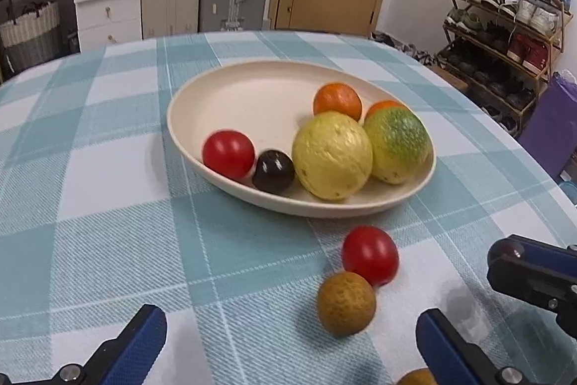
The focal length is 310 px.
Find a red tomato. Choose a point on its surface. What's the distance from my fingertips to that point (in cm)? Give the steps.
Where the fingertips would meet: pixel (289, 299), depth ≈ 13.1 cm
Red tomato: pixel (368, 248), depth ≈ 14.0 cm
Ahead = object depth − fingertip depth = 14.0 − 13.1 = 0.9 cm
Right of the fingertips ≈ 3.7 cm
Down from the fingertips ≈ -2.1 cm
Total distance = √(ahead² + right² + down²) = √(0.9² + 3.7² + (-2.1)²) = 4.3 cm
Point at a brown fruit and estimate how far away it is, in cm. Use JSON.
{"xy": [346, 298], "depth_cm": 12.0}
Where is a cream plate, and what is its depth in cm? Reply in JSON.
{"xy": [263, 99], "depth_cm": 25.3}
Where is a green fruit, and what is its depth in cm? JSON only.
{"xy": [399, 138], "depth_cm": 17.2}
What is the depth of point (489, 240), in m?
0.192
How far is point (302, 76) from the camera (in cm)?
27.7
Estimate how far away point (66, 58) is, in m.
0.315
